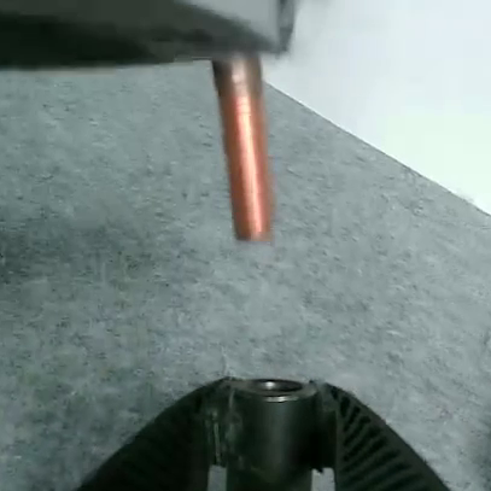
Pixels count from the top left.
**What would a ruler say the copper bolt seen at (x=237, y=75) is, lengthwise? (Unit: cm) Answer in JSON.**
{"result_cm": 3}

